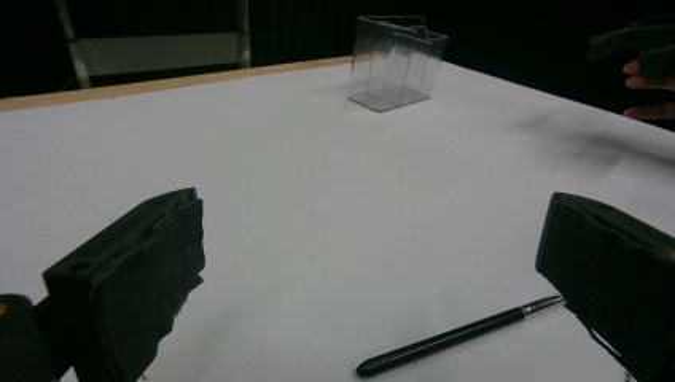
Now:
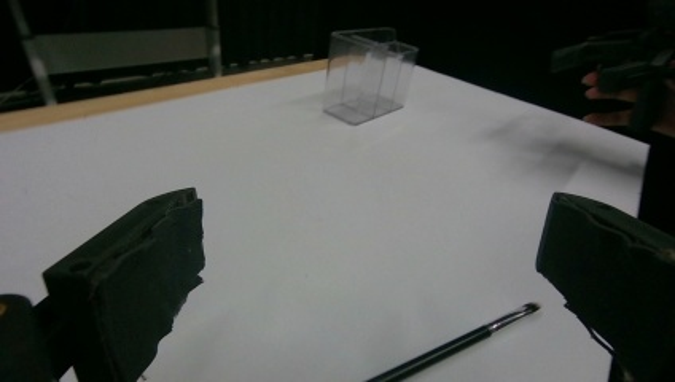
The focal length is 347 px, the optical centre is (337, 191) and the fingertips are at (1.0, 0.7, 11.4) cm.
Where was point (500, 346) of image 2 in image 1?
[534, 330]
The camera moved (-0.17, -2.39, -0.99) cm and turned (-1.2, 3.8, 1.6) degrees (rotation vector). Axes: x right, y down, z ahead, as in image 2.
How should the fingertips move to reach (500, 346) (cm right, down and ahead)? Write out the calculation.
Same point in image 1: (534, 330)
Lens distortion: small
Without the rotation = (534, 330) rotated by (1.2, -3.8, -1.6) degrees = (507, 312)
Parallax in y = 312 − 346 = -34 px
Pixels from centre = 312 − 191 = 121 px
Depth = (focal length × move down − pixels from centre × move ahead) / parallax = (347 × (-2.39) − 121 × (-0.99)) / (-34) = (-829.33 − (-119.79)) / (-34) = -709.54 / (-34) = 20.9 cm
Right of the camera = (x − centre x) × depth / focal length = (500 − 337) × 20.9 / 347 = 9.8 cm
Down from the camera = (y − centre y) × depth / focal length = (346 − 191) × 20.9 / 347 = 9.3 cm
Offset = (right, down, depth) − fingertips = (9.8, 9.3, 20.9) − (1.0, 0.7, 11.4) = (8.8, 8.6, 9.5) cm
Would the fingertips close on that exact spot? no
